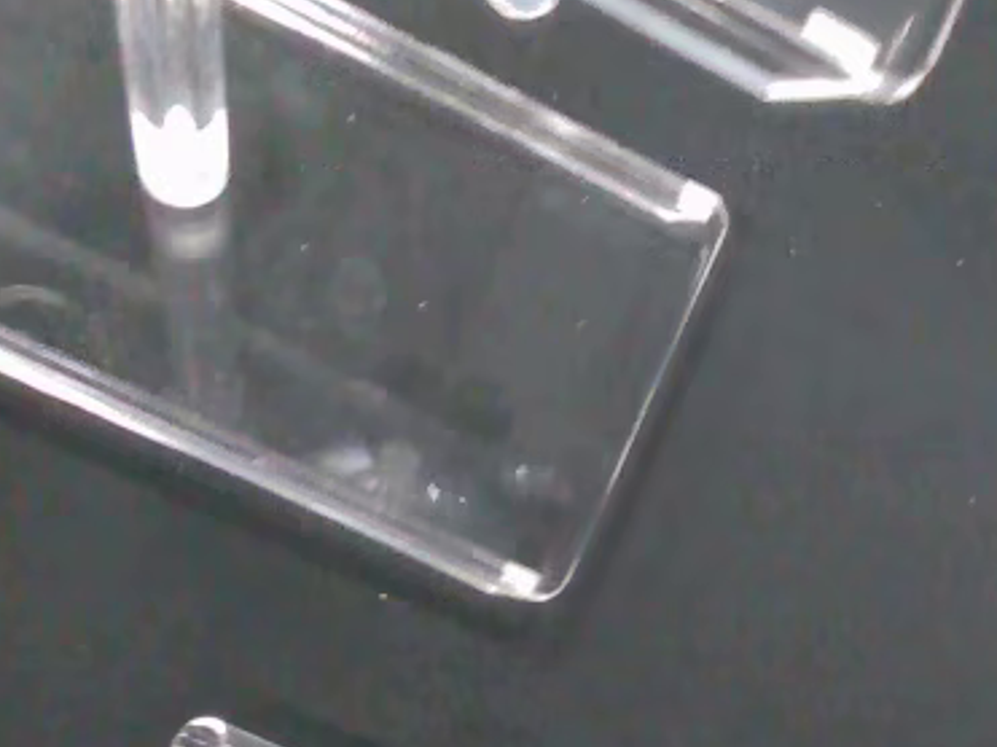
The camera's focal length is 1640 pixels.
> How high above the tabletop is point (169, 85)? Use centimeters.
4 cm.
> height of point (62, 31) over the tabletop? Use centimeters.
0 cm.
